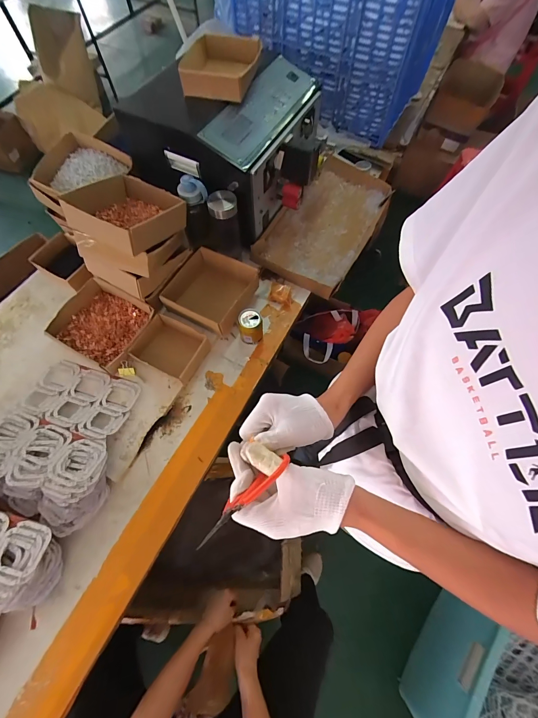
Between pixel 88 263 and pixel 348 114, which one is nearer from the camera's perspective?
pixel 88 263

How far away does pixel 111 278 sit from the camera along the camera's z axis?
30.52 inches

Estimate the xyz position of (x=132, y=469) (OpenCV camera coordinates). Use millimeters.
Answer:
(-313, 254, 696)

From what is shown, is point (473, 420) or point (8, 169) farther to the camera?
point (8, 169)

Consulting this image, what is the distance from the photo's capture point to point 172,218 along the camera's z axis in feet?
2.31

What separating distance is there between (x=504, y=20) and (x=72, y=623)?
105.81 inches

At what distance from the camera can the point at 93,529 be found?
0.64 metres

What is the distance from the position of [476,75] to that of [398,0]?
1.08 metres

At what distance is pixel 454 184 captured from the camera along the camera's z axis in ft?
1.10

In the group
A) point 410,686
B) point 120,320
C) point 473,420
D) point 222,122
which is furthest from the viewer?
point 410,686

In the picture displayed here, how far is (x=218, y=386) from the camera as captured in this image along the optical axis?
78.4cm

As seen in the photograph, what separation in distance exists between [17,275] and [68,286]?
1.416ft

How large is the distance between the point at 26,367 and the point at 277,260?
28.42 inches

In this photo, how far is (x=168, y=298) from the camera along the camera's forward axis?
816mm

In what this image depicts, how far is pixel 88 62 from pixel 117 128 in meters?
1.58

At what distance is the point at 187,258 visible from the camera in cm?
84.0

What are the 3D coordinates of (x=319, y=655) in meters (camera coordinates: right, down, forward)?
(0.125, 0.738, 0.755)

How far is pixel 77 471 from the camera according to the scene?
627mm

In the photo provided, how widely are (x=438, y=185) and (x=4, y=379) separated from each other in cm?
198.6

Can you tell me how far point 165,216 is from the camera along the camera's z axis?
68.5 cm

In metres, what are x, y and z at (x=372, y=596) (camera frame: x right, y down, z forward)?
(0.382, 0.874, 1.119)

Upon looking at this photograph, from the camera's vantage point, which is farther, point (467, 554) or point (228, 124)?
point (228, 124)

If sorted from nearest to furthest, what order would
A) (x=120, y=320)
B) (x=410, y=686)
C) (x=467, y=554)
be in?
(x=467, y=554), (x=120, y=320), (x=410, y=686)
